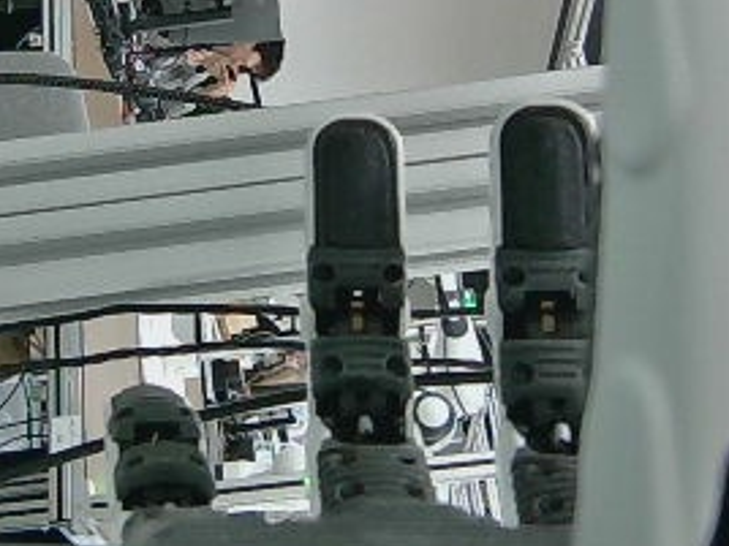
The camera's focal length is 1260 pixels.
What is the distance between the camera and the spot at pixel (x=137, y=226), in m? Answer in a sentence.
The spot at pixel (x=137, y=226) appears at a camera distance of 0.419m.
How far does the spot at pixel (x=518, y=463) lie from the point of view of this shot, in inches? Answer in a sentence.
The camera sees the spot at pixel (x=518, y=463) at a depth of 8.7in.
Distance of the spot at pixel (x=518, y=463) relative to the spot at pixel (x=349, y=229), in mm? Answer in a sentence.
A string stretched from the spot at pixel (x=349, y=229) to the spot at pixel (x=518, y=463) would measure 50mm.
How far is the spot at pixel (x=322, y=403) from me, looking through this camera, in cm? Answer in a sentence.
The spot at pixel (x=322, y=403) has a depth from the camera of 22.4cm.
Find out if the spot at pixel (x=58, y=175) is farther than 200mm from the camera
yes
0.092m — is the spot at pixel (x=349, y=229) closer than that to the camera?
no
